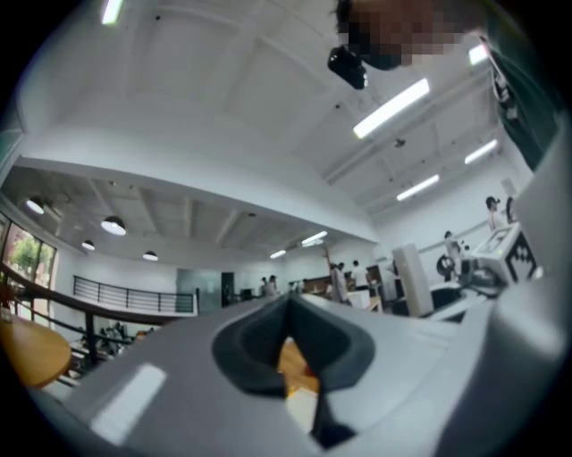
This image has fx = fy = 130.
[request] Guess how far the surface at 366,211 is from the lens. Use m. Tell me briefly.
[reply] Roughly 4.50 m.
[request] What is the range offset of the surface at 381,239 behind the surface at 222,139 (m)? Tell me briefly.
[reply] Around 2.67 m deeper.
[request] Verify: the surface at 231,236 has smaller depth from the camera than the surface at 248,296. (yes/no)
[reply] no
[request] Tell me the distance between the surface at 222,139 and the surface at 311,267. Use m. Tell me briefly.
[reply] Close to 6.07 m.
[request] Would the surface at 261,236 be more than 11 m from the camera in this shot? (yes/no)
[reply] no
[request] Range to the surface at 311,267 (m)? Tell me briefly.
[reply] Estimated at 6.33 m.
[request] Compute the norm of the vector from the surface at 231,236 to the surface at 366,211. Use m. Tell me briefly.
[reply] The distance is about 5.50 m.
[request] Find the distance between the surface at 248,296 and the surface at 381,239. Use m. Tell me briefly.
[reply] Roughly 5.07 m in a straight line.
